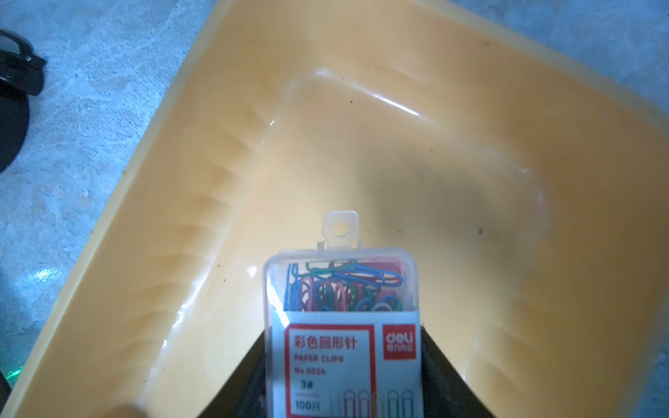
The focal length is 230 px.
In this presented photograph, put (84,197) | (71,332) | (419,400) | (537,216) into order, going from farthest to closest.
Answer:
(84,197), (537,216), (71,332), (419,400)

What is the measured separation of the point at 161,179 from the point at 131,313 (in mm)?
90

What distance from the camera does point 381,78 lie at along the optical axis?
175 mm

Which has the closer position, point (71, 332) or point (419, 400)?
point (419, 400)

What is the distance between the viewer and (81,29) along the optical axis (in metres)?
0.20

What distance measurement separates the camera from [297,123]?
0.18m

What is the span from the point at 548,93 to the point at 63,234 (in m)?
0.35

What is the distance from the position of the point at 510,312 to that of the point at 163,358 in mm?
256

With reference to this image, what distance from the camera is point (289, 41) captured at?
168 mm

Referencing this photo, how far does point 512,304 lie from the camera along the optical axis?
168mm

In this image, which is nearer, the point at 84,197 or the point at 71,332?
the point at 71,332

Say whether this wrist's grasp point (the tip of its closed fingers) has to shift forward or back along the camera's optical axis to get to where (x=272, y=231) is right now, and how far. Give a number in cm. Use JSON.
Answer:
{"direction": "forward", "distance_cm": 8.4}

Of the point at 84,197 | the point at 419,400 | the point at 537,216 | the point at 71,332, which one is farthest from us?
the point at 84,197

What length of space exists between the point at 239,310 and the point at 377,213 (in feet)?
0.40

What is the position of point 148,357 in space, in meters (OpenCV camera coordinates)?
(-0.143, 0.104, 0.174)

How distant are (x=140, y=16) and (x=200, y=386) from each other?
277mm

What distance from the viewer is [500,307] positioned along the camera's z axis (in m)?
0.17

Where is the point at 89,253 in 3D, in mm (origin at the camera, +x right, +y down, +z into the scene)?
(-132, 23, 124)

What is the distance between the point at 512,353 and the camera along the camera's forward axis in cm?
16.6

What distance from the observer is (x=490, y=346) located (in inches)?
6.60

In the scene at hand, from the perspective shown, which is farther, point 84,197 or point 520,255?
point 84,197

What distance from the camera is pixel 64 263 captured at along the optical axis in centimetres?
18.7

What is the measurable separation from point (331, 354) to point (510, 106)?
0.517 feet

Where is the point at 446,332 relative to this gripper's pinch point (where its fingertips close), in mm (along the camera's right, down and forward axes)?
(76, 34, 74)

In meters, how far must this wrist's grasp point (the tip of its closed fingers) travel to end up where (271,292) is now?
0.04

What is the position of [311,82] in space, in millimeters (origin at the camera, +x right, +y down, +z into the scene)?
(-22, -90, 182)

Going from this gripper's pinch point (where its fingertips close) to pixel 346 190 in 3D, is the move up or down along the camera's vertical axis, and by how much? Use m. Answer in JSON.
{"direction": "up", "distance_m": 0.062}
